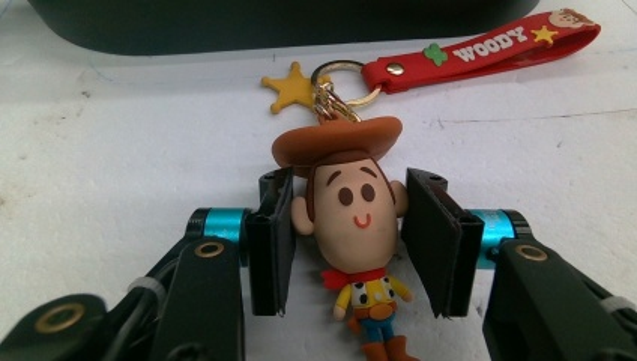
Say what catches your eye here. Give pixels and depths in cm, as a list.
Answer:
- yellow star charm (292,89): 14.0 cm
- red rubber strap (481,50): 14.4 cm
- small rubber cowboy figure keychain (355,248): 7.7 cm

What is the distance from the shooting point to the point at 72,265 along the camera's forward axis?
102 millimetres

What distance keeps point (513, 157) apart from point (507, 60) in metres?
0.050

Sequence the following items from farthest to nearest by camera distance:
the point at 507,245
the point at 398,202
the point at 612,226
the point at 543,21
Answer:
the point at 543,21, the point at 612,226, the point at 398,202, the point at 507,245

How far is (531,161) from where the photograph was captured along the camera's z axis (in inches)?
4.85

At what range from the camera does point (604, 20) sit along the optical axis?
169 mm

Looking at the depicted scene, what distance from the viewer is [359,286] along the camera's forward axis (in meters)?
0.078

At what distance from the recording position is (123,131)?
5.14 inches

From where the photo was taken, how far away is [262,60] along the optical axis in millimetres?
153

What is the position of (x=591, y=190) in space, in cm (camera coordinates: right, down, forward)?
(9.8, 0.4, 11.7)

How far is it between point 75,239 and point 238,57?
0.100 m

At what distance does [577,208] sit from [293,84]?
117mm

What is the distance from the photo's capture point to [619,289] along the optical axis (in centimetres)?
9.9

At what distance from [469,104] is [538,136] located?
29 mm

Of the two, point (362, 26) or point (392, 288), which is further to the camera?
point (362, 26)

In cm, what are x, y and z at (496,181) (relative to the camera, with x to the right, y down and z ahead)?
(6.5, 0.0, 11.9)

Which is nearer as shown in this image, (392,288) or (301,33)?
(392,288)

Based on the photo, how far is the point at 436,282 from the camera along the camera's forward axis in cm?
7.4
